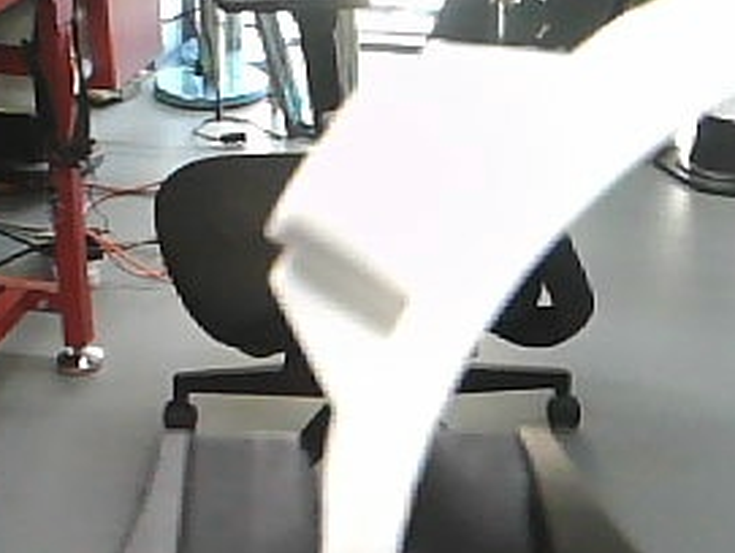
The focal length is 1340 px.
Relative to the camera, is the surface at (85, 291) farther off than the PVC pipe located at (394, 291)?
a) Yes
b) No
a)
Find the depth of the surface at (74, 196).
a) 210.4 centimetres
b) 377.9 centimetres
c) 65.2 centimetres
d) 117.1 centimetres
a)
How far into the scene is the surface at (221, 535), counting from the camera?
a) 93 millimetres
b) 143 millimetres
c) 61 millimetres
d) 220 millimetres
a)
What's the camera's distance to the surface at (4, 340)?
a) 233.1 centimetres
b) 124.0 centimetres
a)
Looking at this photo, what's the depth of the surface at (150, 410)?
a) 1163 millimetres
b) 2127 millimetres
b)
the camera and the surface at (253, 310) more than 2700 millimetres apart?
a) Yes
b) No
b)
